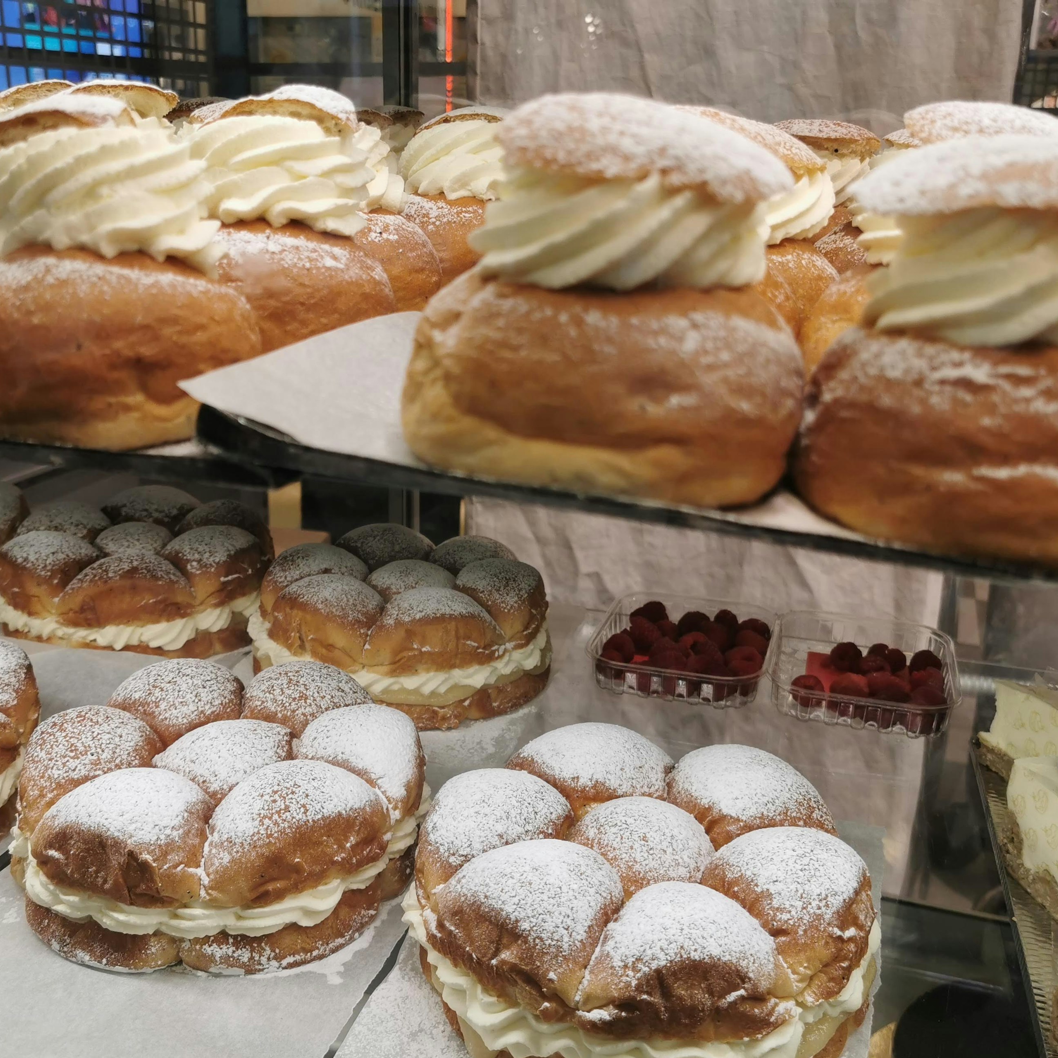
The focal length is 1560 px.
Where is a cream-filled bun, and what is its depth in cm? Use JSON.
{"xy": [1031, 365], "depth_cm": 38.7}
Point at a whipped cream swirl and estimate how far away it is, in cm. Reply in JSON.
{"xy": [1036, 282], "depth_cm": 38.3}
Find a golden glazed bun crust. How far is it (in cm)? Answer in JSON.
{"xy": [1027, 450], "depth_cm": 38.4}
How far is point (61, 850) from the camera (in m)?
0.536
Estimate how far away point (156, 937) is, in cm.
54.4
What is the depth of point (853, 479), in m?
0.406
